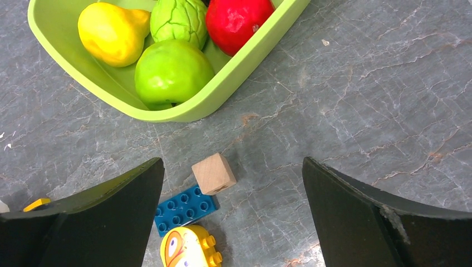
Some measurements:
> What's the camera depth reading for the green tray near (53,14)?
A) 28.9 cm
B) 17.7 cm
A
> The blue block, relative to the gripper: left side or right side?
A) right
B) left
B
> Need the left-right offset of the wooden cube near (212,169) wrt the fingertips.
A) left by 2.0 cm
B) right by 2.0 cm
A
